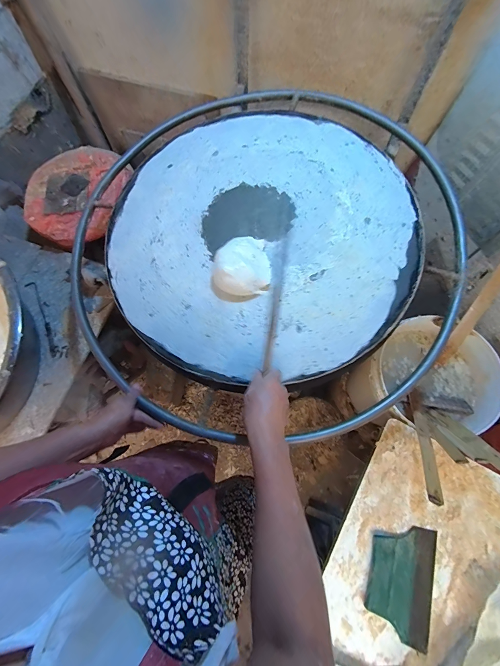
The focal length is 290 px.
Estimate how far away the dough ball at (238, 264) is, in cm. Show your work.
Edge pixels: (241, 237), (241, 298)
Physical span ≈ 11.4 cm
Span in the image = 298 - 237 = 61 px
Depth = focal length × physical span / span in the image = 290 × 11.4 / 61 = 54.2 cm
